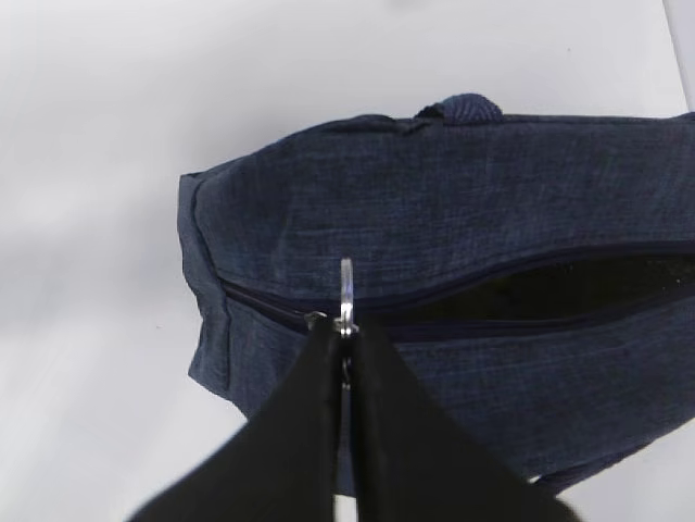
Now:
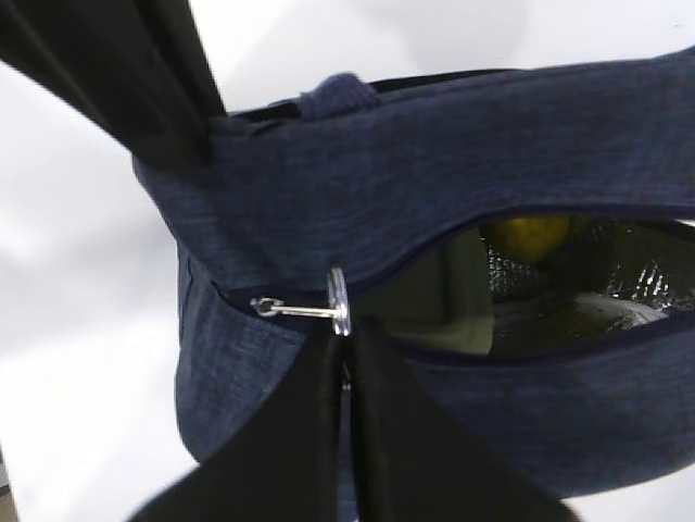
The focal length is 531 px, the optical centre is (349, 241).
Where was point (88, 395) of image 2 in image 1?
[68, 386]
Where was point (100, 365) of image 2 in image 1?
[81, 355]
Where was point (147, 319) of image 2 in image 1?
[130, 306]
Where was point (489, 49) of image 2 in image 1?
[453, 55]
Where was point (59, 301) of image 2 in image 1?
[37, 290]
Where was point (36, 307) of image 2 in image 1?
[12, 296]
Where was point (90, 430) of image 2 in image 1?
[70, 422]
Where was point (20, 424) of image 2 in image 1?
out of view
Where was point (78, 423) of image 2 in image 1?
[57, 415]
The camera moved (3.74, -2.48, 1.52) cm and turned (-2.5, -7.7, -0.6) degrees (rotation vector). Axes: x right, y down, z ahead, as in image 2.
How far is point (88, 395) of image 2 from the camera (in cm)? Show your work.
In image 1: (68, 386)
Lens distortion: small
With the camera's turn undone = (68, 386) rotated by (2.5, 7.7, 0.6) degrees = (155, 351)
Disparity in x = 155 - 88 = 67 px
Pixels from centre = 155 - 349 = -194 px
Depth = (focal length * move right - pixels from centre * move ahead) / disparity = (531 * 3.74 - (-194) * 1.52) / 67 = (1985.94 - (-294.88)) / 67 = 2280.82 / 67 = 34.0 cm
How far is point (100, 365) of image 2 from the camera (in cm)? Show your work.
In image 1: (81, 355)
Lens distortion: small
With the camera's turn undone = (81, 355) rotated by (2.5, 7.7, 0.6) degrees = (166, 323)
Disparity in x = 166 - 100 = 66 px
Pixels from centre = 166 - 349 = -183 px
Depth = (focal length * move right - pixels from centre * move ahead) / disparity = (531 * 3.74 - (-183) * 1.52) / 66 = (1985.94 - (-278.16)) / 66 = 2264.1 / 66 = 34.3 cm
